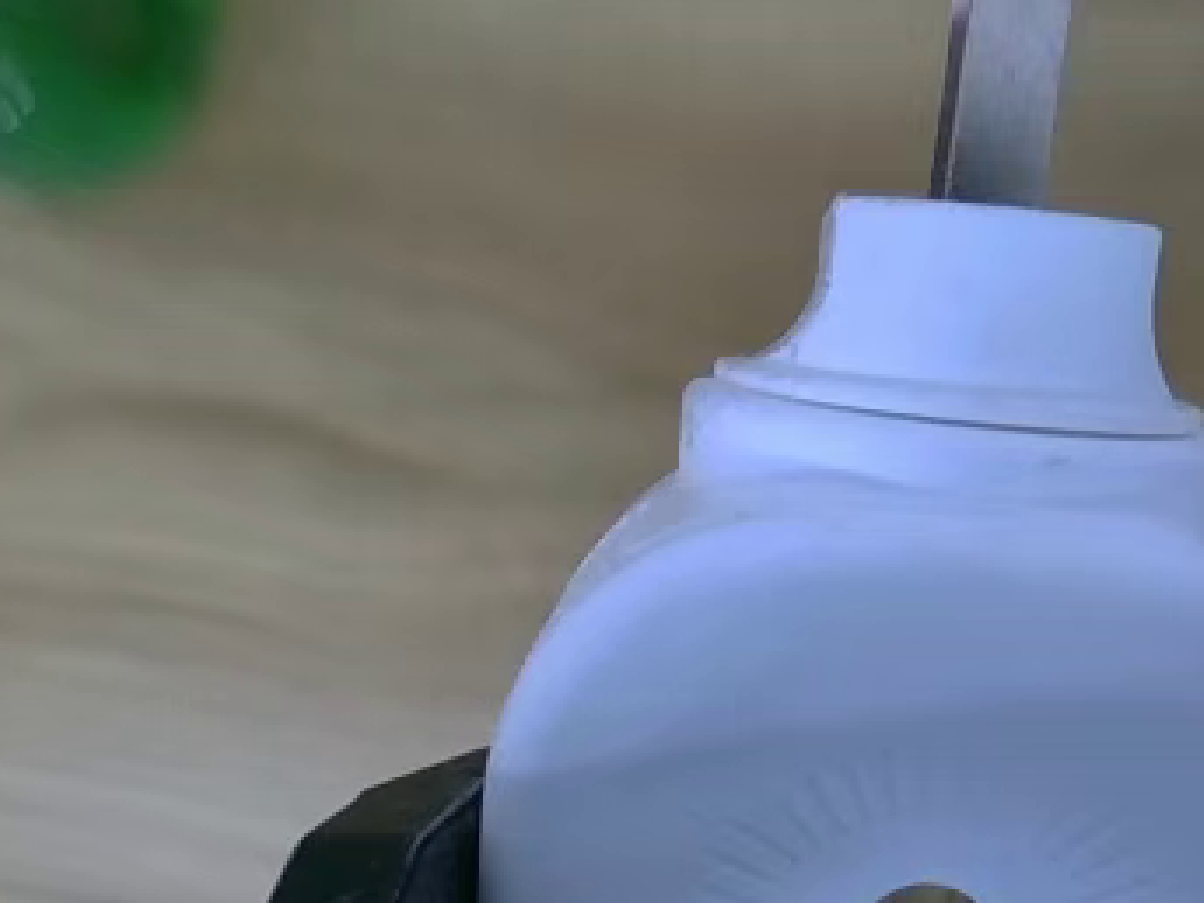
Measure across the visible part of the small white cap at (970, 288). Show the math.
Physical size: about 1.2 cm
Edges: (956, 418), (979, 209)
Size in pixels = sqrt((979 - 956)^2 + (418 - 209)^2) = 210 px
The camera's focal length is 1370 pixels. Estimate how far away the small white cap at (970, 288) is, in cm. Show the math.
Distance = focal length * physical size / size in pixels = 1370 * 1.2 / 210 = 7.8 cm
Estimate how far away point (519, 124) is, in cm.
13.1
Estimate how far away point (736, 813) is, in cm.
8.2
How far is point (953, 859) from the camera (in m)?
0.083
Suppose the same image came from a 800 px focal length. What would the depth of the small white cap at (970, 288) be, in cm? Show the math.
Distance = focal length * physical size / size in pixels = 800 * 1.2 / 210 = 4.6 cm
